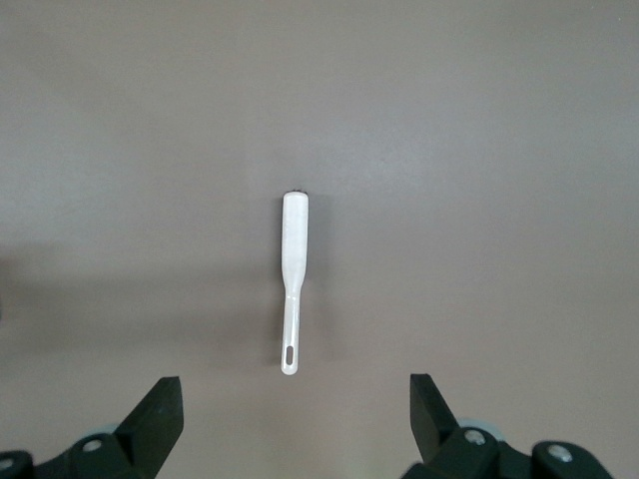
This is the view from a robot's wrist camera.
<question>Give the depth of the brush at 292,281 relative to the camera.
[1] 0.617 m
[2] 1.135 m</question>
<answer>1</answer>
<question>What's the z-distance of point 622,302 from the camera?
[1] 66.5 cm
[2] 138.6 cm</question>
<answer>1</answer>
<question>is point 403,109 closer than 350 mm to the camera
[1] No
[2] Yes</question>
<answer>1</answer>
